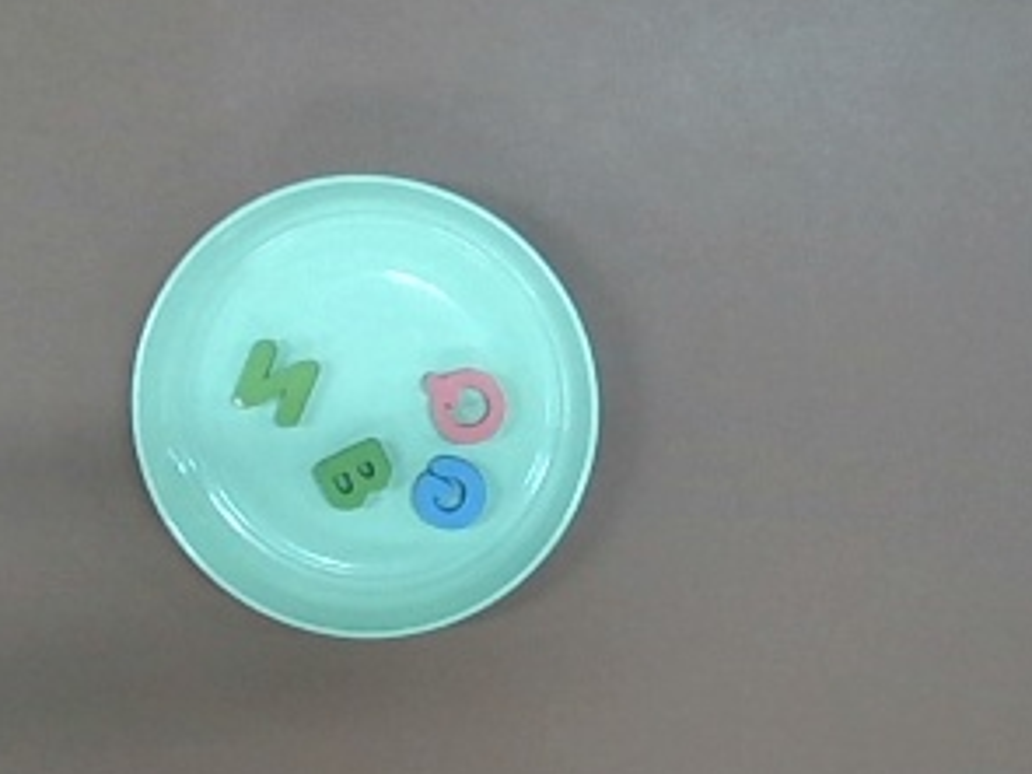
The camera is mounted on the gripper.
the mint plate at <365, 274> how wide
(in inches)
Roughly 7.8 in.
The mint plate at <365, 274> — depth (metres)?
Roughly 0.585 m.
